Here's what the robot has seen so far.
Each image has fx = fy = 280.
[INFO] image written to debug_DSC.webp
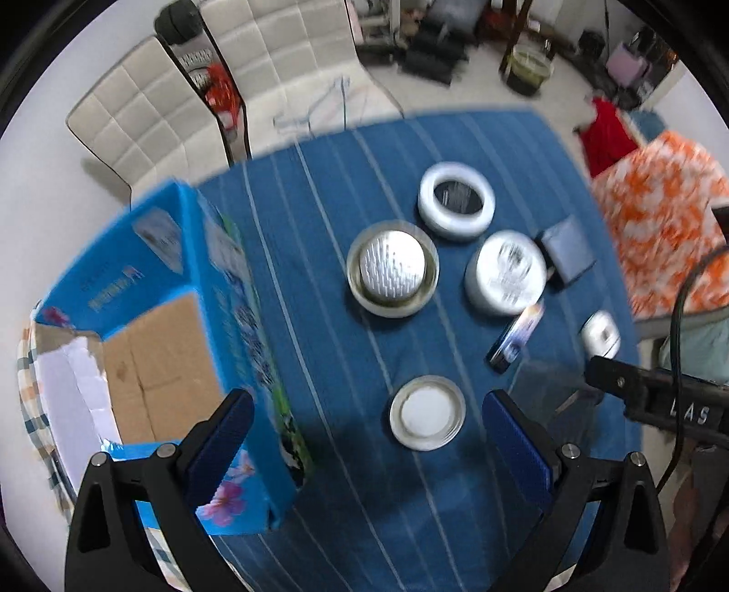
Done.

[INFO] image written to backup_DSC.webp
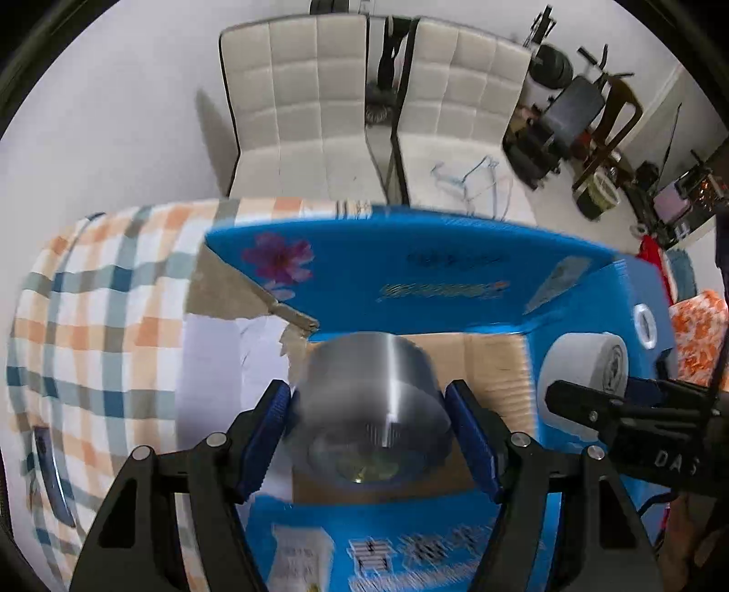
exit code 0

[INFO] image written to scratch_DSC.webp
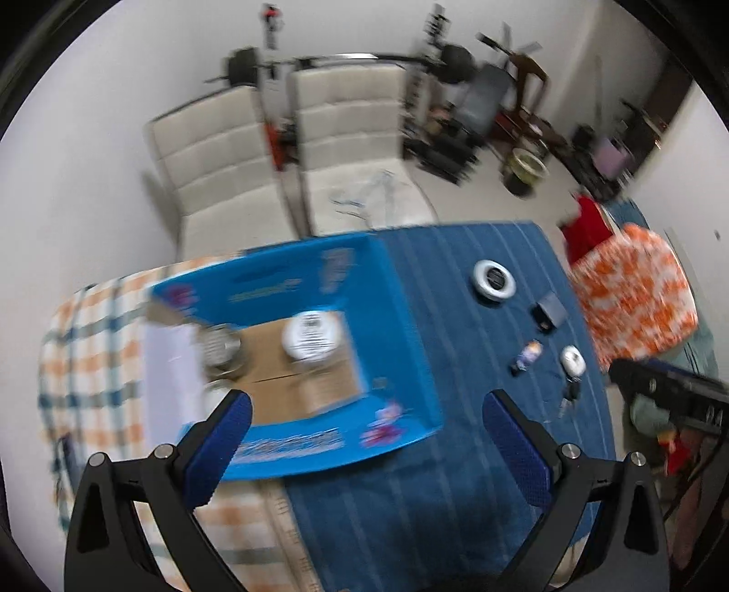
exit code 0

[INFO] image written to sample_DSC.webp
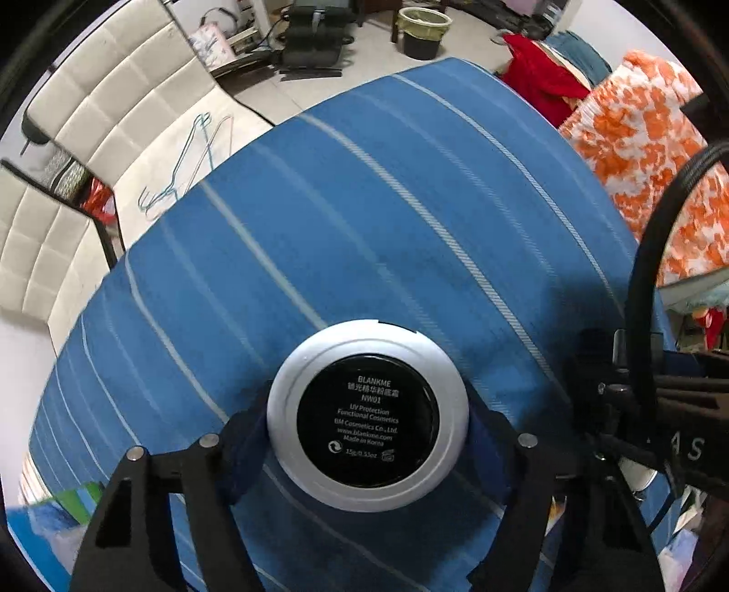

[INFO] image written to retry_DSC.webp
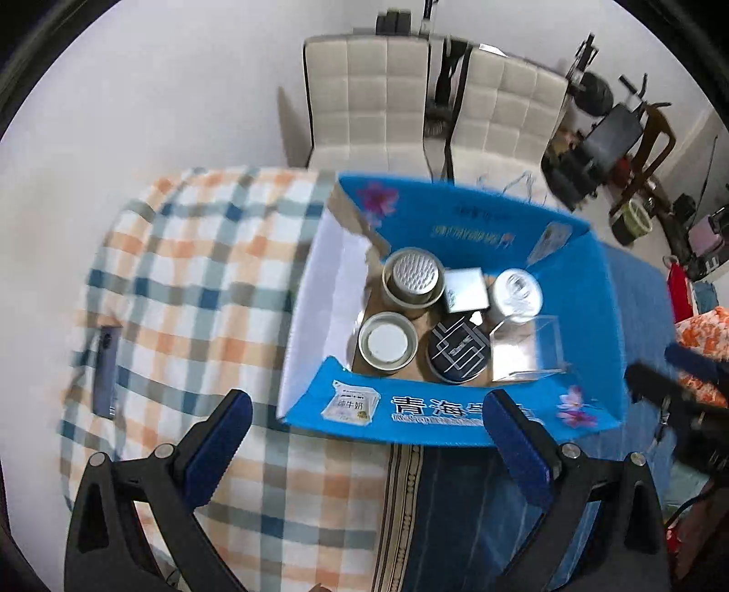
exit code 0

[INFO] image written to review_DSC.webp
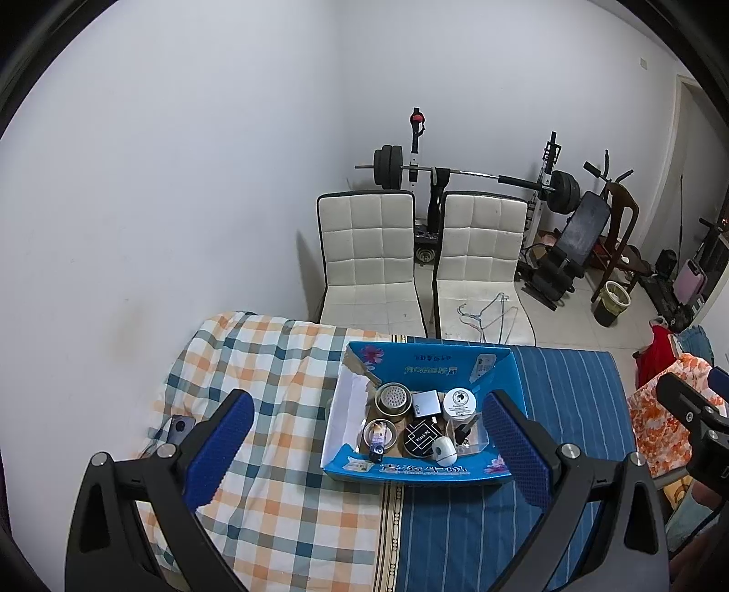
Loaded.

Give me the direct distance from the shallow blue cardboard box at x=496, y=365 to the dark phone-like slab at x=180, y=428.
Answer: 0.706 m
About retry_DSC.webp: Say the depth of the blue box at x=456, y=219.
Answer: 0.296 m
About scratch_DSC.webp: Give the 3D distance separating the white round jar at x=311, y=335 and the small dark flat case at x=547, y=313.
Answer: 0.387 m
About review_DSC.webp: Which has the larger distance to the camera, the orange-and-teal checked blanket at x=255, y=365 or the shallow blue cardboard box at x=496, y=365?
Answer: the orange-and-teal checked blanket
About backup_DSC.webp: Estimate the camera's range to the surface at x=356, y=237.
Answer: 0.163 m
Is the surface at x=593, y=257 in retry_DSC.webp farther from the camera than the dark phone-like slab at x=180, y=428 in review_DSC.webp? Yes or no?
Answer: no
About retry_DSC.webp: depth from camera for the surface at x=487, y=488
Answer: 0.259 m
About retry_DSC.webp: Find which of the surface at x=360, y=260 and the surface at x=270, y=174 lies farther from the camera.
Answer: the surface at x=270, y=174
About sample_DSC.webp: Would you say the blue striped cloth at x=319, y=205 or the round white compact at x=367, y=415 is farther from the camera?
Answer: the blue striped cloth
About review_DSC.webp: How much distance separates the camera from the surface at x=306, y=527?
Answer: 0.375 m
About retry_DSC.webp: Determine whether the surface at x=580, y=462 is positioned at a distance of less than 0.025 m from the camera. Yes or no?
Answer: no
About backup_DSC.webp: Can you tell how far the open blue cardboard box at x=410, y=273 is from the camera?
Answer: 0.191 m
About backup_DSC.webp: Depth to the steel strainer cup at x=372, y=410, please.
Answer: 0.084 m
